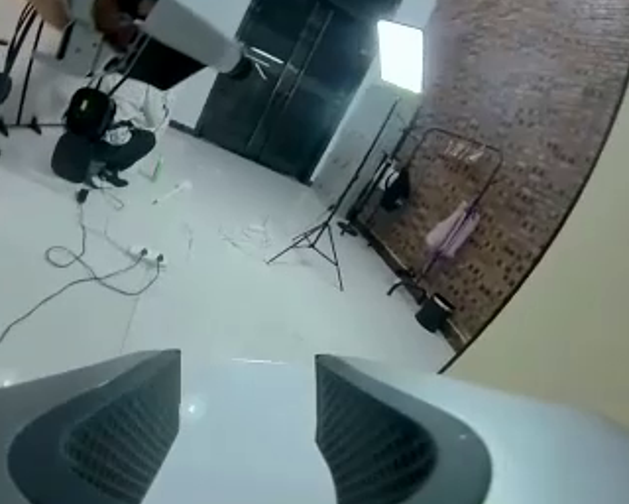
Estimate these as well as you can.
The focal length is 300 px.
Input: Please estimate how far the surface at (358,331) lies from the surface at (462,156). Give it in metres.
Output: 2.12 m or so.
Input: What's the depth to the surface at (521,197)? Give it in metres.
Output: Looks like 2.28 m.
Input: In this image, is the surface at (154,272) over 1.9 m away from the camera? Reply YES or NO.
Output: NO
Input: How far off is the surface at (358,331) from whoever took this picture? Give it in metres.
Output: 1.86 m, roughly.
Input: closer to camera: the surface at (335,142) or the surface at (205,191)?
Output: The surface at (205,191), it seems.
